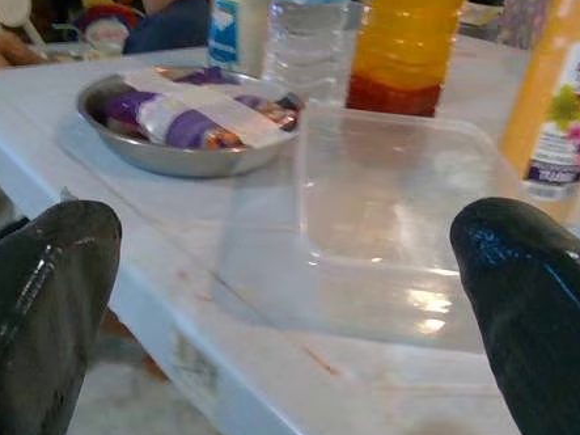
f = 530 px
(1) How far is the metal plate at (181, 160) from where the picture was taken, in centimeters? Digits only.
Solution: 34.1
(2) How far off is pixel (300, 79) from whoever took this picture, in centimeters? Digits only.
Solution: 47.0
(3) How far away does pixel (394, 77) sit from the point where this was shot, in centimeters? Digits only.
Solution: 38.4
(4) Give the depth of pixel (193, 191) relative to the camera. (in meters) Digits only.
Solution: 0.360
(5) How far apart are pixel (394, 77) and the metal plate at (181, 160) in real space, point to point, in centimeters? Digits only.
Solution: 16.4
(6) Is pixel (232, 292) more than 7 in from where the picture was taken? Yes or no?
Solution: yes
